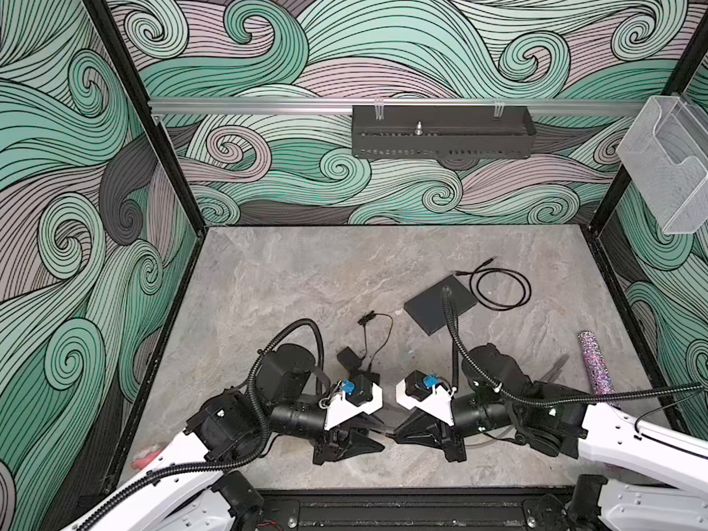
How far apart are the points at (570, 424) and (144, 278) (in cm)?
95.0
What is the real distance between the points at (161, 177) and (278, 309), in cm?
46.2
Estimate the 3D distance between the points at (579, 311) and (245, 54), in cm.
99.5
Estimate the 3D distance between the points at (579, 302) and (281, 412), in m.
0.833
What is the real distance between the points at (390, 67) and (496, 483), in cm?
88.7
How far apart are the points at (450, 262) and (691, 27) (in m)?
0.729
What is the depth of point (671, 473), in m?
0.465
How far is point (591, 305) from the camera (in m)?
1.074
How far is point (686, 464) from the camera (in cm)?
45.5
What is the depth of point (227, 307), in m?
1.060
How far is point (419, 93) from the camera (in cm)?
98.1
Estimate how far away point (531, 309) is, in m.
1.061
